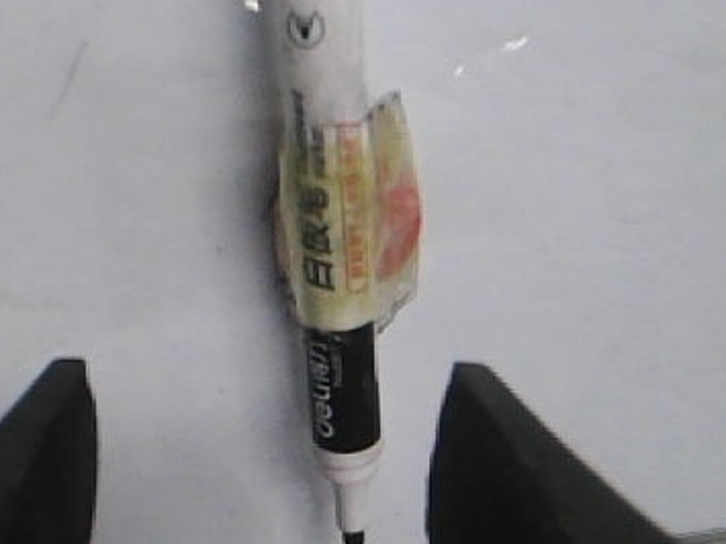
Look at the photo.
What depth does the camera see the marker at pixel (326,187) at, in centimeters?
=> 18.0 cm.
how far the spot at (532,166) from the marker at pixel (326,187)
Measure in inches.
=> 2.1 in.
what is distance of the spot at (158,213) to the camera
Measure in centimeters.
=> 20.3 cm.
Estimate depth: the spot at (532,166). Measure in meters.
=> 0.212 m.
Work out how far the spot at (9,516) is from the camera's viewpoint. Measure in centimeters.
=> 8.1 cm.
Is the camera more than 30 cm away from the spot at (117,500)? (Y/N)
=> N.
